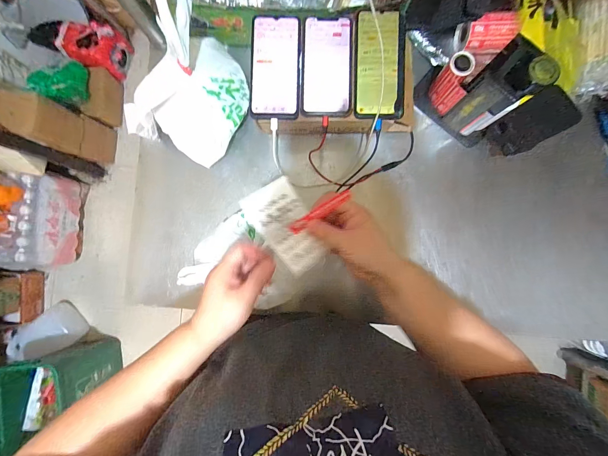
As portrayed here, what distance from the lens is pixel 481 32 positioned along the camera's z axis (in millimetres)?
491

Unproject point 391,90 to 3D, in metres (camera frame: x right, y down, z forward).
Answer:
(0.135, -0.213, 0.455)

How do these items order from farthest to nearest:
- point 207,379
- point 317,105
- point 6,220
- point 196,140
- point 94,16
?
point 94,16
point 6,220
point 196,140
point 317,105
point 207,379

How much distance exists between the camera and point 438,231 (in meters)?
0.539

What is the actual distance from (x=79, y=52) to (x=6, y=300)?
103.6 centimetres

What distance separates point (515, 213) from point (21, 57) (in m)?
1.664

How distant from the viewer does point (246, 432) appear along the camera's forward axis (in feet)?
0.726

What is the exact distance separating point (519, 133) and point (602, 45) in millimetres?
214

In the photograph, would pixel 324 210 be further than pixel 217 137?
No

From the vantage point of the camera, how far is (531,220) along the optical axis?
1.868ft

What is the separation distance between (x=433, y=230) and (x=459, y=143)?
16.8 cm

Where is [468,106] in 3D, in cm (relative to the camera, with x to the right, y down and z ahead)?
(25.9, -19.2, 46.3)

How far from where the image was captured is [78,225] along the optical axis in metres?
1.274

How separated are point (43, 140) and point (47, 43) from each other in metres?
0.451

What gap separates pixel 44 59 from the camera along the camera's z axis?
3.757 feet

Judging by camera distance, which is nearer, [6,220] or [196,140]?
[196,140]

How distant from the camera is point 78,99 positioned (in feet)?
3.784

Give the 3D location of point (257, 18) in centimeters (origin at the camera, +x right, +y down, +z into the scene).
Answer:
(-7.1, -32.4, 45.3)

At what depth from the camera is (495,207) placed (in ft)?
1.818

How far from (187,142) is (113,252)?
114.9cm

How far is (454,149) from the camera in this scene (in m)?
0.549

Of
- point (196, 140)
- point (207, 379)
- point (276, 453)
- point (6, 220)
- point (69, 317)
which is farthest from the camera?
point (69, 317)

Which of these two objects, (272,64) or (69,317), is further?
(69,317)
